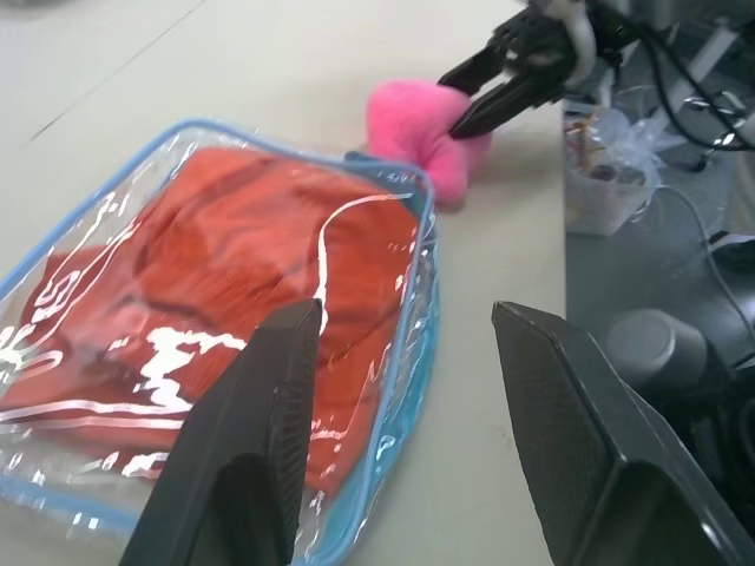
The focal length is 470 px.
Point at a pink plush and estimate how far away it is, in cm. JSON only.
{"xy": [413, 114], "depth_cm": 31.1}
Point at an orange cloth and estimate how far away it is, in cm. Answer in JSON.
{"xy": [242, 238], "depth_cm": 24.9}
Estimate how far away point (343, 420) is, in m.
0.209
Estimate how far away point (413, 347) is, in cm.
24.2
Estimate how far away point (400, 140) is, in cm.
31.6
